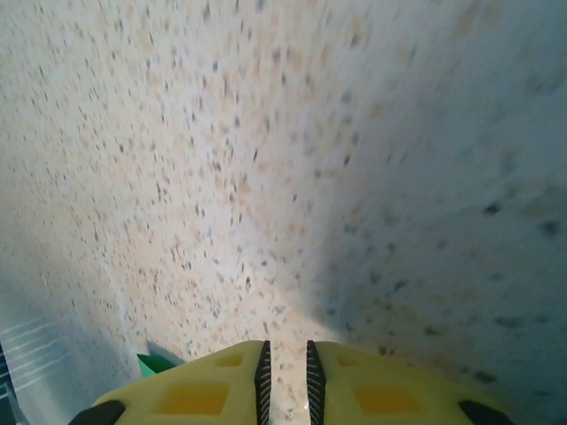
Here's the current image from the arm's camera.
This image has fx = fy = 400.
For alignment with the green paper at 152,364, what lateral step should the arm take (inches)? Roughly 2.4 inches to the left.
As viewed from the wrist camera, by how much is the green paper at 152,364 above or below the gripper's line (inches)? Looks like 2.7 inches down.
How much further along its pointing direction must the tool tip go to reach the level of the green paper at 152,364 (inches)? 2.4 inches along the approach axis.
